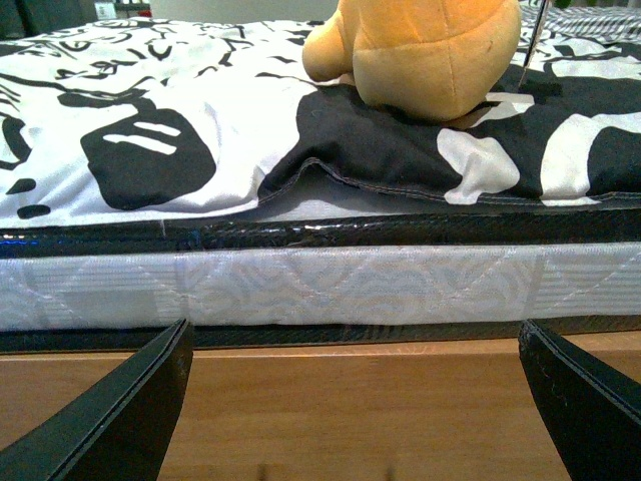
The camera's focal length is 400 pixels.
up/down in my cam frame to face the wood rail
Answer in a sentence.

The answer is down.

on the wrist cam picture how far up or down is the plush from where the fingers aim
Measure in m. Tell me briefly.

Approximately 0.056 m up.

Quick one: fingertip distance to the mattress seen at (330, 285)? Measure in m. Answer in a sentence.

That's about 0.137 m.

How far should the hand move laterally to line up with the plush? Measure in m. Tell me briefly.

Roughly 0.046 m to the right.

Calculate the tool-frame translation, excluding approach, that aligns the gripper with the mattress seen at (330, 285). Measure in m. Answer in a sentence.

The gripper should go 0.003 m to the left and 0.070 m down.

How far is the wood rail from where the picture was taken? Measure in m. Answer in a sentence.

The camera is 0.262 m from the wood rail.

